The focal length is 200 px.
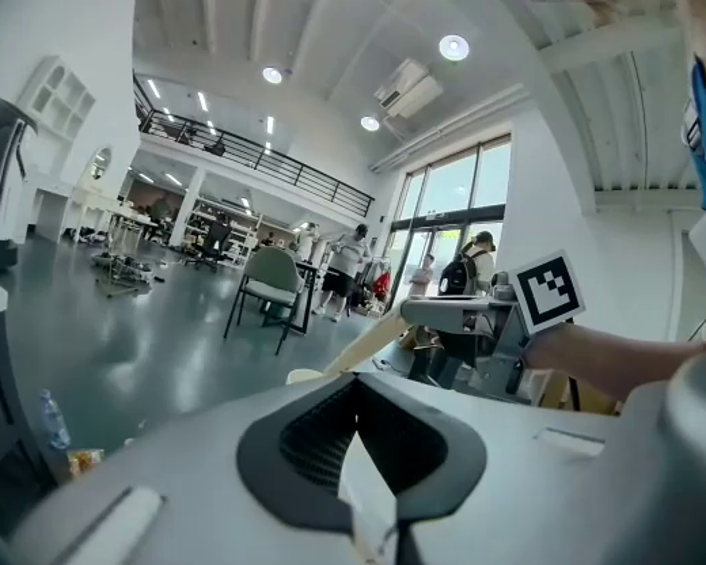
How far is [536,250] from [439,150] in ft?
11.836

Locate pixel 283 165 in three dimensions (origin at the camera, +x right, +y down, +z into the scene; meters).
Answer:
(-2.146, -3.576, 5.520)

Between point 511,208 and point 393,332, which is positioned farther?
point 511,208

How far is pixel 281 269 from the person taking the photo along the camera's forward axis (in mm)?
1424

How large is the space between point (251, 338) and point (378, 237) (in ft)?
16.146

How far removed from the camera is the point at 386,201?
5.968 meters

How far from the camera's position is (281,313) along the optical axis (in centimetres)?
252.7

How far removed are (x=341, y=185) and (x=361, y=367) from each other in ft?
19.606

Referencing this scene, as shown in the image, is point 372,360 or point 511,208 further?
point 511,208

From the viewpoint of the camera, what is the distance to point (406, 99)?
3688mm

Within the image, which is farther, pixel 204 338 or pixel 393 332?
pixel 204 338

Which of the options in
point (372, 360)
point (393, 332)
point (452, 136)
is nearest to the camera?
point (393, 332)

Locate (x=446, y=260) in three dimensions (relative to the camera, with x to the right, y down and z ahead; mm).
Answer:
(1885, -444, 3920)

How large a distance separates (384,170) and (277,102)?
4188 mm

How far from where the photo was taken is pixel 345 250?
3184mm

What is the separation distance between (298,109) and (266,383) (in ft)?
24.224

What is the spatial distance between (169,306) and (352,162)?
6599 millimetres

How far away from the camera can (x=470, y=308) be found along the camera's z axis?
195 mm

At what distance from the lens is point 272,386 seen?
44.61 inches

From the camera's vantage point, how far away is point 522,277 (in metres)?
0.159

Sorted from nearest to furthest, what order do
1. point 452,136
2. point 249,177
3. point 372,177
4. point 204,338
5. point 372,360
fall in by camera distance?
1. point 204,338
2. point 372,360
3. point 452,136
4. point 249,177
5. point 372,177

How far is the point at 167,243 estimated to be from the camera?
456.0cm

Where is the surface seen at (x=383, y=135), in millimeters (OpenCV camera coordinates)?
(985, -4722, 5624)
